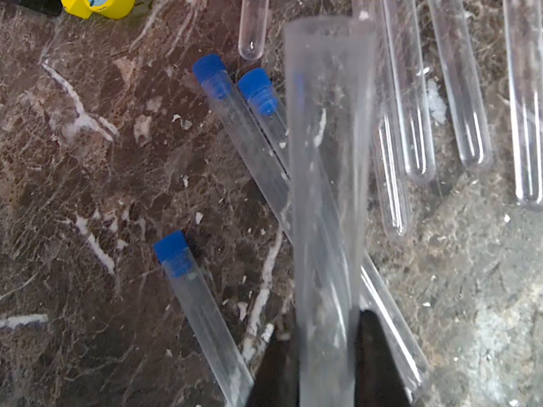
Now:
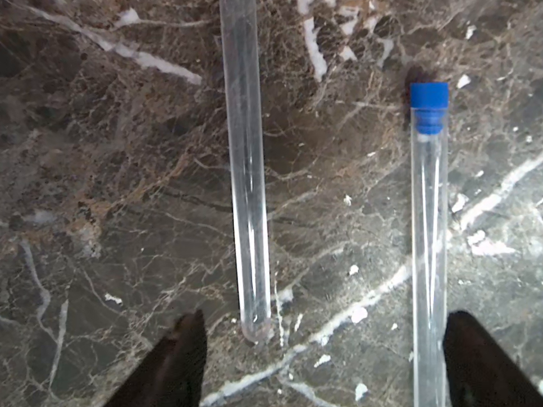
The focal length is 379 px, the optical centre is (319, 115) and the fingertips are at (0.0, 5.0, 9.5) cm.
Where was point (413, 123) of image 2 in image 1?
[170, 272]
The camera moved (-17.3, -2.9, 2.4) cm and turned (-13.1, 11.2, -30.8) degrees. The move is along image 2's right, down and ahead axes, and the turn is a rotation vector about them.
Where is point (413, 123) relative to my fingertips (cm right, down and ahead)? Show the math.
In image 1: (170, 272)
Lens distortion: small
With the camera's turn undone = (170, 272) rotated by (13.1, -11.2, 30.8) degrees = (44, 70)
Parallax in x = 44 - 413 = -369 px
Pixels from centre = 44 - 319 = -275 px
Depth = (focal length · move right - pixels from centre · move ahead) / parallax = (379 · (-17.3) - (-275) · 2.4) / (-369) = (-6556.7 - (-660)) / (-369) = -5896.7 / (-369) = 16.0 cm
Right of the camera = (x - centre x) · depth / focal length = (413 - 319) · 16.0 / 379 = 4.0 cm
Down from the camera = (y - centre y) · depth / focal length = (123 - 115) · 16.0 / 379 = 0.3 cm
From the fingertips = (right, down, depth) - fingertips = (4.0, 0.3, 16.0) - (0.0, 5.0, 9.5) = (4.0, -4.7, 6.5) cm
If I closed now, would that point be between the fingertips? no
